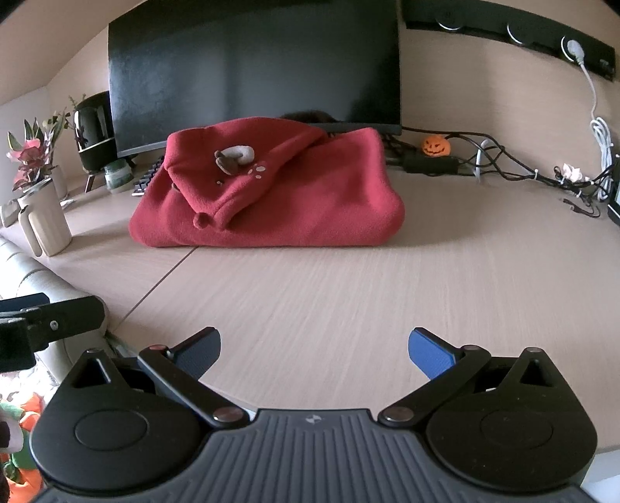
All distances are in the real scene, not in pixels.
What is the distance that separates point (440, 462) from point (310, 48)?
1.869 feet

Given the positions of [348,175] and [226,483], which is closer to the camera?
[226,483]

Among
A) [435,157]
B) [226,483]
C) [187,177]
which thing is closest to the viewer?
[226,483]

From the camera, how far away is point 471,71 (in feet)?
1.366

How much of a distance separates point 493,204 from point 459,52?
1.075 ft

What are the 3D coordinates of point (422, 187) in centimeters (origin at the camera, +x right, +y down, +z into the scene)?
(18.1, -13.0, 45.0)

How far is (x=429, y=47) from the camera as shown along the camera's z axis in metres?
0.423

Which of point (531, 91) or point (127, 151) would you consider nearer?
point (531, 91)

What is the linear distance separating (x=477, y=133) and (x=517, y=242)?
0.304 meters

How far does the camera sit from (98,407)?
4.8 centimetres

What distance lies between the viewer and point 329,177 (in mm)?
360

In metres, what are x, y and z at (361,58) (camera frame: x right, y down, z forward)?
(0.080, -0.353, 0.398)

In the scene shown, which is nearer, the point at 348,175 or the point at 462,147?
the point at 348,175

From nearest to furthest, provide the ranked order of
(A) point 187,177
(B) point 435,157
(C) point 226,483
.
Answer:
(C) point 226,483, (A) point 187,177, (B) point 435,157

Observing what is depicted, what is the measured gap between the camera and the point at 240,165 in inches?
14.29

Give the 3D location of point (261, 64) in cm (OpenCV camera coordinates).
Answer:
(-10.3, -38.9, 45.8)

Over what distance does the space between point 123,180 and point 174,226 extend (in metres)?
0.500

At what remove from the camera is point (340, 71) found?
423 mm

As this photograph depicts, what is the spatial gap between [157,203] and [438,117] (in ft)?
1.780

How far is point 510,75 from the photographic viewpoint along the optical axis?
380 mm

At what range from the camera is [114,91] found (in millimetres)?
529

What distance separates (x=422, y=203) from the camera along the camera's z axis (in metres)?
0.401

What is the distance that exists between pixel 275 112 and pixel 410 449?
0.573 meters
